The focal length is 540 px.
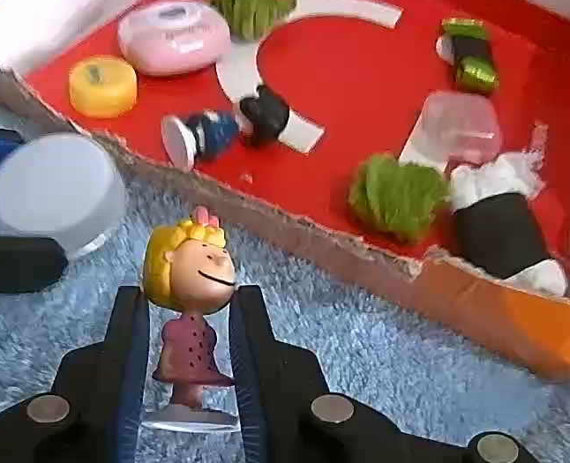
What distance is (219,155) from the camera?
0.229m

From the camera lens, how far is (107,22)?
0.290m

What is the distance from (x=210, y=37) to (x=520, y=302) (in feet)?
0.633

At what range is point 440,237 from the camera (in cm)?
21.6

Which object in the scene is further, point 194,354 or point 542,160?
point 542,160

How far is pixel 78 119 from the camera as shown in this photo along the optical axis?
9.49 inches

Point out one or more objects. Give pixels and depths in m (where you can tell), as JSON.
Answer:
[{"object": "dark-haired figurine", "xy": [234, 128], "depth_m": 0.232}, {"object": "clear cup", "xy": [459, 128]}, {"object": "black-and-white roll", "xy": [498, 220]}, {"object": "pink round case", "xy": [176, 35], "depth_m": 0.253}, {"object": "red-floored box", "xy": [498, 309]}, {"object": "blonde girl figurine", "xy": [190, 309], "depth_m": 0.118}]

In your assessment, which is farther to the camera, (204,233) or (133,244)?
(133,244)

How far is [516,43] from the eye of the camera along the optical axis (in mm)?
302

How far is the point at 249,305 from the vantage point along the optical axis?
111mm

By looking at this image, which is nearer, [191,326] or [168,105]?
[191,326]

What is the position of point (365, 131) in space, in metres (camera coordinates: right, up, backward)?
(0.038, 0.045, -0.248)

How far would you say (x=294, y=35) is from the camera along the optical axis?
28.4 cm

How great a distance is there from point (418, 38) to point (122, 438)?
0.274 meters

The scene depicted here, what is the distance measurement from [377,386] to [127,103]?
169 mm

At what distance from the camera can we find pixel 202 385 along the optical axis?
0.363 ft

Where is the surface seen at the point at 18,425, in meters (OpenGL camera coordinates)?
(-0.037, -0.029, -0.069)

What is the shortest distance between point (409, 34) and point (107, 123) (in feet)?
0.573
